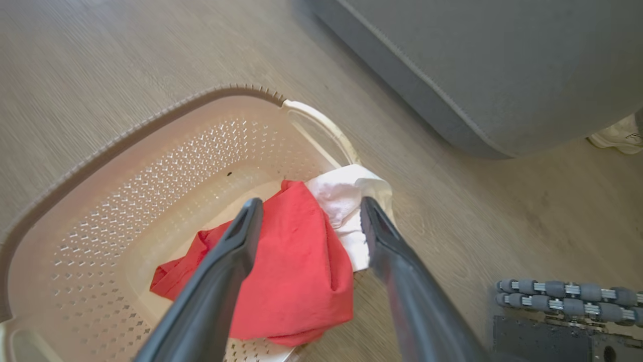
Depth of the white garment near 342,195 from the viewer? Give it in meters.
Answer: 0.252
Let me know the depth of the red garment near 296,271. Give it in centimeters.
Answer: 19.8
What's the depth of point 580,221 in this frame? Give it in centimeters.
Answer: 55.0
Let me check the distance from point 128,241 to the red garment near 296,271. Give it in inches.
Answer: 9.0
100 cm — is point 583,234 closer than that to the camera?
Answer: Yep
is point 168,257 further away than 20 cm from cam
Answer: Yep
